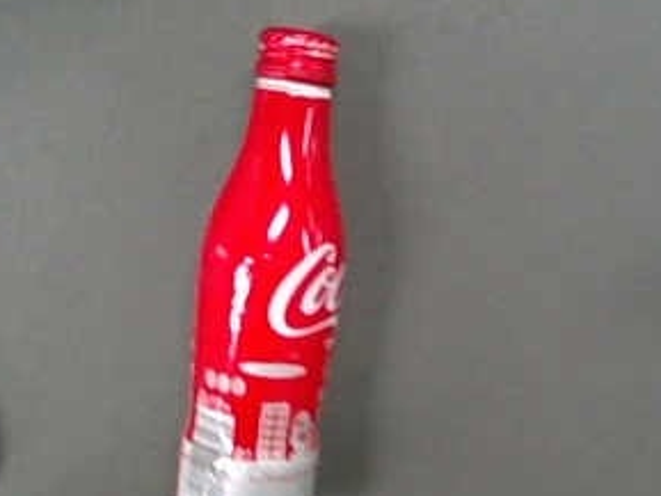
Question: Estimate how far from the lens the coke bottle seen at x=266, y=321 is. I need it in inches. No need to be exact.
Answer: 12 inches

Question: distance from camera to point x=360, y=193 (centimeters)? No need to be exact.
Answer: 35 centimeters

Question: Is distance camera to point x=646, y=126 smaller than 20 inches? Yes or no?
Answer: yes

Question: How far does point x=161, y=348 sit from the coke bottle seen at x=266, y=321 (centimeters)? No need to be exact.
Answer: 8 centimeters

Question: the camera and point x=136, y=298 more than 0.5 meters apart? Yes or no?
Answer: no

